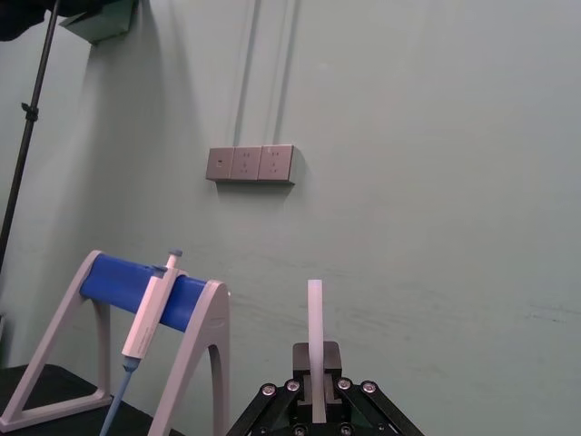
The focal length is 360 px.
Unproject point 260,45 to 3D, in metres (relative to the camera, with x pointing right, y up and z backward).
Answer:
(-0.094, 0.490, -0.978)

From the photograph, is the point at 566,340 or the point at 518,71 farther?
the point at 518,71

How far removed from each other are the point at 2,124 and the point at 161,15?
3.902ft

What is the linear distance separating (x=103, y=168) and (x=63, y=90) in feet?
1.75

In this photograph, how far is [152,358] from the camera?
102.7cm

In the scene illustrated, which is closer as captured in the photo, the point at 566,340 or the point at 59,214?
the point at 566,340

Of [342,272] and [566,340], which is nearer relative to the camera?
[566,340]

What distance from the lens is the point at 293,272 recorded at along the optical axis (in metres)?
0.83

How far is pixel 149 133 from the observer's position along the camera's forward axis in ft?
3.86

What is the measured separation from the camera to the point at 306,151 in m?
0.86

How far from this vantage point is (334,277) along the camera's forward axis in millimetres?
783

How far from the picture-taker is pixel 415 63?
754 millimetres

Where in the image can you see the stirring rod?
(314, 337)

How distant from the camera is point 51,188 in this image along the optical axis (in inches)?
57.51

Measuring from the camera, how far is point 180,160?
1.08 m

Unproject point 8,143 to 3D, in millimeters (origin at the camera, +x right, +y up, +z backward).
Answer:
(-1397, 395, -1733)

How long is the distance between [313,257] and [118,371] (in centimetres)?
74.6

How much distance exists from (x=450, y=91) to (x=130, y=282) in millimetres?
688
